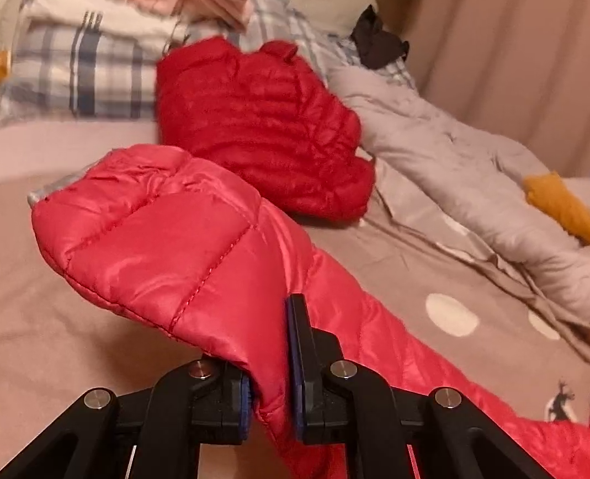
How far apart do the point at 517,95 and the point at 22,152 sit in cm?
146.8

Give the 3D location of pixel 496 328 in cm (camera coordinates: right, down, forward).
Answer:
(23.7, 10.7, 34.2)

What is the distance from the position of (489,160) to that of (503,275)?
0.555 metres

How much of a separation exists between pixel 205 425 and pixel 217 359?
0.022 meters

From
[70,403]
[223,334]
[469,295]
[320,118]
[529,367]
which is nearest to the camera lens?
[223,334]

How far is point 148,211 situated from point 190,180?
0.094 feet

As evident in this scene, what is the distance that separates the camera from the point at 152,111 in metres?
0.501

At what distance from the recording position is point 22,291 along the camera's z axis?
0.196 m

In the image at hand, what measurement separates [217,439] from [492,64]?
4.812ft

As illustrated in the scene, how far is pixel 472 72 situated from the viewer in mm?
1125

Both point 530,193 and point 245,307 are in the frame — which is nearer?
point 245,307

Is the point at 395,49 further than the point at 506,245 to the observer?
Yes

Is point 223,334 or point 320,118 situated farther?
point 320,118

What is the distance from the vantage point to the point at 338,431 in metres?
0.070

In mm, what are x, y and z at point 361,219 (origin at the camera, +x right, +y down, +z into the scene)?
(89, -26, 450)

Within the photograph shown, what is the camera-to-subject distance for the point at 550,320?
378 mm

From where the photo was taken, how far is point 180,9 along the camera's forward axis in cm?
48.4

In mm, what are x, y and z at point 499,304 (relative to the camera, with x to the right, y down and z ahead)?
(265, 88, 381)

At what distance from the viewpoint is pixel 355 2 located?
1.035 meters

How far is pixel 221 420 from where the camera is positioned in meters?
0.068

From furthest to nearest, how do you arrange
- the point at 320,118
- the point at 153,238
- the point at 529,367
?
the point at 320,118 > the point at 529,367 > the point at 153,238

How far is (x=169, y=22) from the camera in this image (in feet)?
1.532

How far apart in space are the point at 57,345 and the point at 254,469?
5.87 inches
